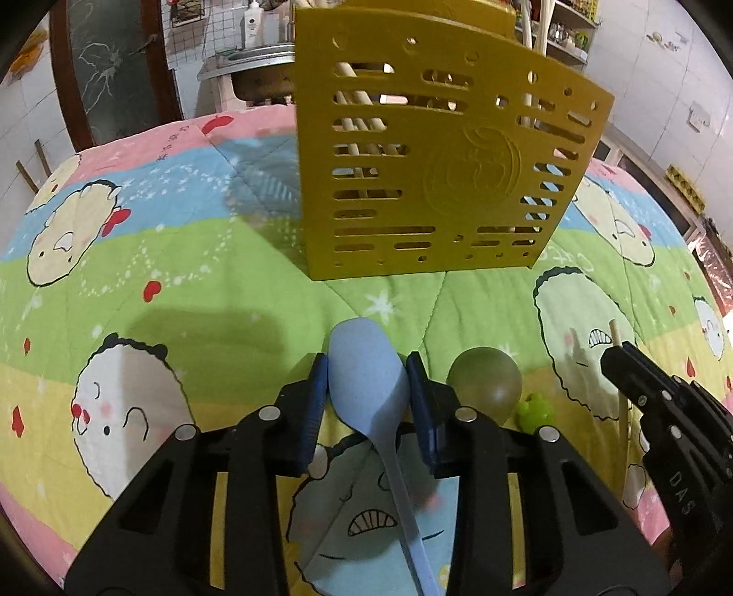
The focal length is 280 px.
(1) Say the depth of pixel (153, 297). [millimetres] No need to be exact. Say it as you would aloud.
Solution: one hundred thirty-two millimetres
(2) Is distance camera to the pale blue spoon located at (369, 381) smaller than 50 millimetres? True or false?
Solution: false
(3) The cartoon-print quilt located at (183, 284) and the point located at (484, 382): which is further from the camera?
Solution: the cartoon-print quilt
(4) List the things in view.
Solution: A black gripper, a light blue spoon, a yellow slotted container with sticks in it, a round olive-grey object, a small bright green object, a cartoon-print cloth, and a sink and shelves in the background.
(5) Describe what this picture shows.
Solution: A black gripper is positioned around a light blue spoon on a colourful cartoon-print cloth, with a yellow slotted container holding sticks behind it and a tiled room in the background.
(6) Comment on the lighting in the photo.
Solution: The scene is well lit, with soft shadows falling across the cloth.
